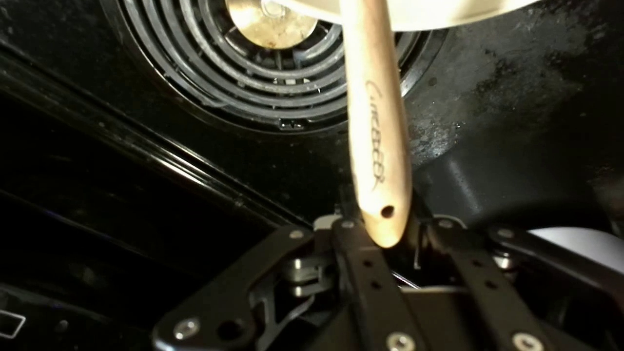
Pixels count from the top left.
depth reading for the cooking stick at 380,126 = 13.6 cm
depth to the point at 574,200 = 37.0 cm
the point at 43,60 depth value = 26.6 cm
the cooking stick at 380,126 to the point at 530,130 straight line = 23.6 cm
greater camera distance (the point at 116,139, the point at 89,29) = The point at 116,139
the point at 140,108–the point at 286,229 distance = 23.1 cm
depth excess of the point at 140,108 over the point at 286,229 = 17.3 cm
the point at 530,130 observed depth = 30.8 cm
